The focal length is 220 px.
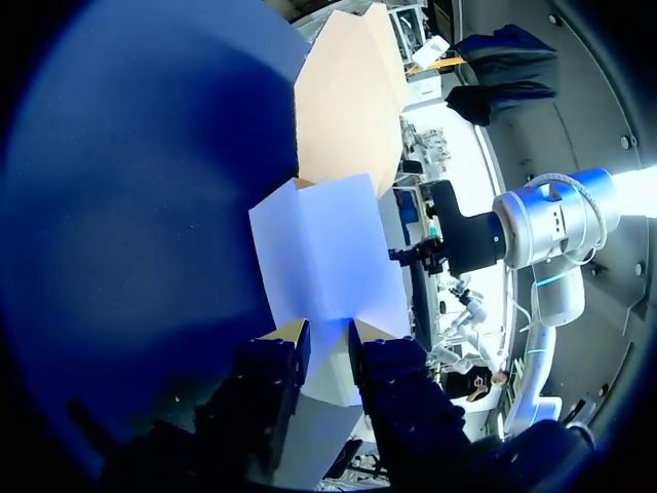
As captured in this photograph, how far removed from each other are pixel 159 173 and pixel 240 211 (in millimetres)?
60

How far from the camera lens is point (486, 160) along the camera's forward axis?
3696mm

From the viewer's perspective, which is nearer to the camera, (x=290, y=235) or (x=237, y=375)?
(x=237, y=375)

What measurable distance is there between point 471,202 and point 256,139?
4959 mm

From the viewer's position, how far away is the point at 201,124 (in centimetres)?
10.8

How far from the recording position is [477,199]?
387.4 centimetres

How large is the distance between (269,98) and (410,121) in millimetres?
5110

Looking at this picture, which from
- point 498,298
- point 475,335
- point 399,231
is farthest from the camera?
point 498,298

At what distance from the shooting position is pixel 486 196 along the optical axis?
378.9 cm

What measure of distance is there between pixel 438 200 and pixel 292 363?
0.22m

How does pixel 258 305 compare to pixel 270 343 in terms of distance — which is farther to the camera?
pixel 258 305

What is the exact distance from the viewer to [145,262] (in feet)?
0.23

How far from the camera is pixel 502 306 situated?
369.1 cm

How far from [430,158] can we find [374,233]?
5.00m

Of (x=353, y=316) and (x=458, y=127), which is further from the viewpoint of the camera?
(x=458, y=127)

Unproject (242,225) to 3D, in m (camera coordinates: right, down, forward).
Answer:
(-0.056, -0.010, 0.131)

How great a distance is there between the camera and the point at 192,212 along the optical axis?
9.9cm

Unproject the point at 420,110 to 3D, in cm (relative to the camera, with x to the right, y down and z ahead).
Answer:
(194.1, -281.6, 376.6)

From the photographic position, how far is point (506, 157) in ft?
10.47

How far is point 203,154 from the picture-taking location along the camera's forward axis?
0.358 feet

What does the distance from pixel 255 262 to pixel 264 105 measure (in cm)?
14.6

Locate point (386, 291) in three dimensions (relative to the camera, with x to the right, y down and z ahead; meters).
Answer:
(0.031, 0.028, 0.115)

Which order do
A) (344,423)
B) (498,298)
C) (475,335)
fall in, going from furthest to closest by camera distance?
1. (498,298)
2. (475,335)
3. (344,423)
